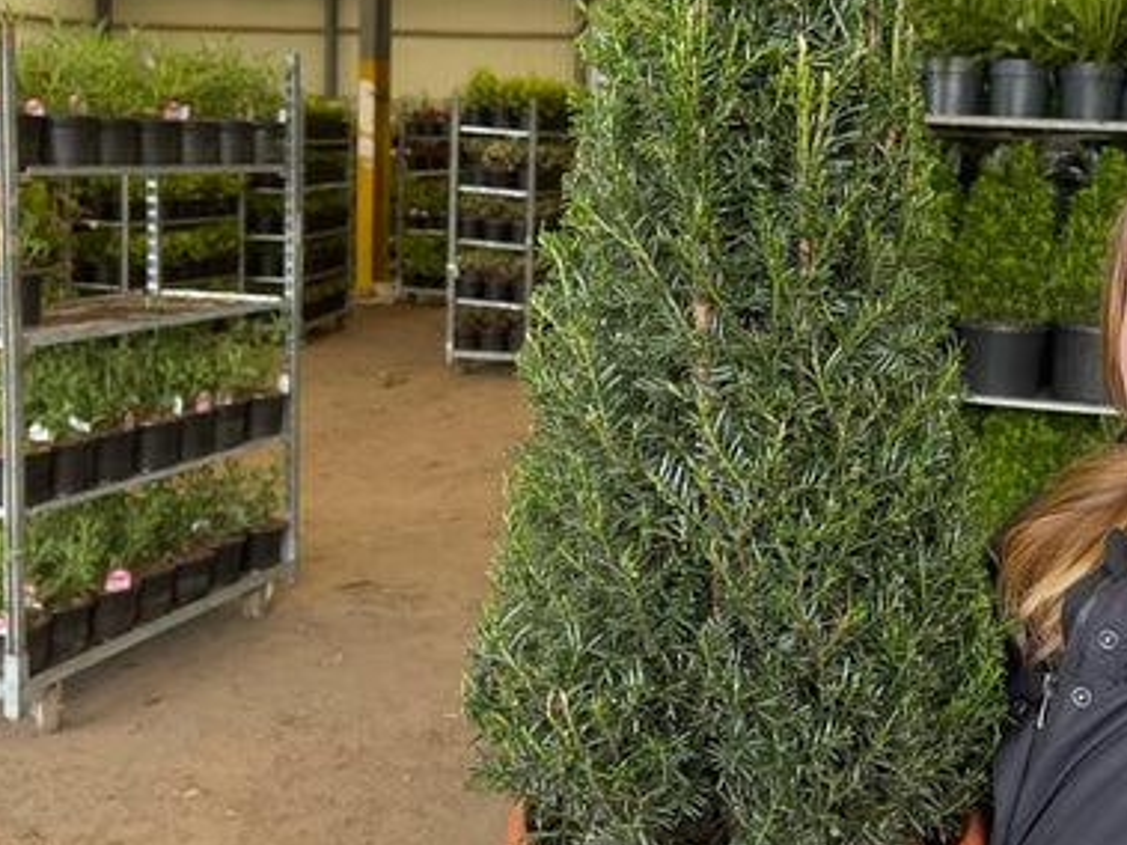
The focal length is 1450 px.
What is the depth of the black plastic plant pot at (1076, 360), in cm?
396.8
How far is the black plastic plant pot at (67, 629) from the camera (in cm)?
416.8
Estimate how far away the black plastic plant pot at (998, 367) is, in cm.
397.1
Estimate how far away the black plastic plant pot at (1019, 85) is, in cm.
399.4
